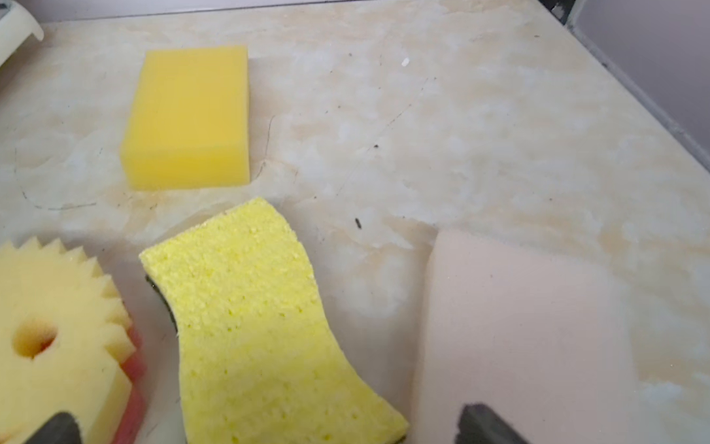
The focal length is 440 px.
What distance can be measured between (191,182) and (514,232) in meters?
0.18

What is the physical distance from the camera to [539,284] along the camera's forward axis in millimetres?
224

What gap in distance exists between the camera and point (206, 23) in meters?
0.36

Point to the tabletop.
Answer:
(471, 109)

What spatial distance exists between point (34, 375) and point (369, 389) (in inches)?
4.59

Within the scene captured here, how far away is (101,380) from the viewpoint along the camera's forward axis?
0.14 m

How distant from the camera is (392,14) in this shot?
39.9 centimetres

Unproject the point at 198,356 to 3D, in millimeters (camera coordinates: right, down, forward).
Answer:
(-61, 48, 163)

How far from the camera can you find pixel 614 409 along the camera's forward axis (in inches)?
7.69

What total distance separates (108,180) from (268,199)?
9.9cm

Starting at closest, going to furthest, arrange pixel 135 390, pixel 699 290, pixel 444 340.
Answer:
pixel 135 390 < pixel 444 340 < pixel 699 290

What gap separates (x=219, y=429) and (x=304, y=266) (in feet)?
0.23

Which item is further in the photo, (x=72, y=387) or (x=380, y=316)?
(x=380, y=316)

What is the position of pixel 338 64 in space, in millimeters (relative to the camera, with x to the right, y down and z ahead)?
(-16, -119, 349)

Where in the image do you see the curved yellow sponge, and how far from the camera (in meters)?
[253, 346], 0.169 meters

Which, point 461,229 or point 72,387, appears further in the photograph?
point 461,229

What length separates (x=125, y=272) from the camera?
0.21 metres

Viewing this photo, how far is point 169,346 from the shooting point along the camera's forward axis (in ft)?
0.62

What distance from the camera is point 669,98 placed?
1.358 feet
